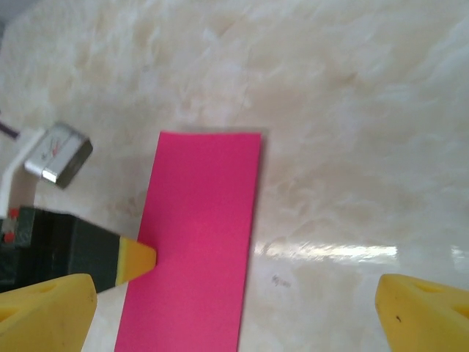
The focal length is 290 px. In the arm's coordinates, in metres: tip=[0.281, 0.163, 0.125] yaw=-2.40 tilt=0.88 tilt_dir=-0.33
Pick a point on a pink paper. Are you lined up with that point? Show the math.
Pink paper: pixel (183, 307)
Spot straight below the gripper: (322, 276)
Error right in the picture ≈ -0.111 m
Error up in the picture ≈ -0.025 m
Picture right, in the arm's axes = (cos(yaw), sin(yaw)) = (cos(-2.40), sin(-2.40)) = (-0.737, -0.675)
Picture up, in the arm's axes = (-sin(yaw), cos(yaw)) = (0.675, -0.737)
Move = error right · picture right + error up · picture up = -0.111 · (-0.737, -0.675) + (-0.025) · (0.675, -0.737) = (0.065, 0.093) m
Target = tip + move = (0.281, 0.163) + (0.065, 0.093) = (0.346, 0.256) m
Length of the move = √(0.065² + 0.093²) = 0.113 m
Lined up (within 0.02 m)? 0.113 ≥ 0.02, so no
